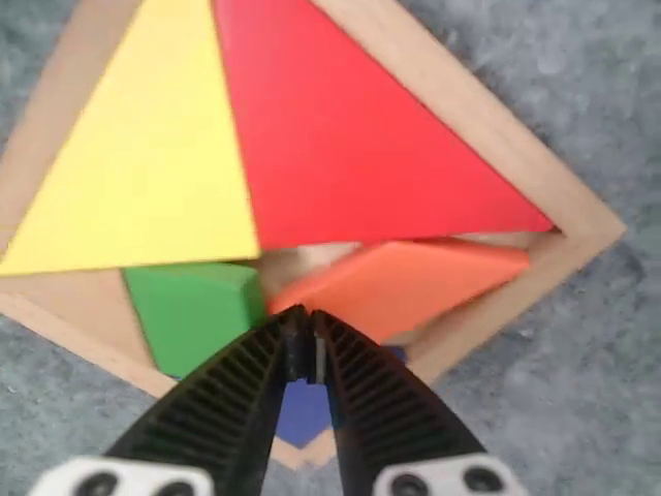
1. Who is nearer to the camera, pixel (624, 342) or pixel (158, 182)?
pixel (158, 182)
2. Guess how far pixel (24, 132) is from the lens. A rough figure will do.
10cm
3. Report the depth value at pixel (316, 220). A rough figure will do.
11cm
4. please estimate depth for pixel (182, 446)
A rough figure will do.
8cm
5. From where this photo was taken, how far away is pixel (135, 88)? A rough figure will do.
9cm
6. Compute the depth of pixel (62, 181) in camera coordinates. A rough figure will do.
11cm
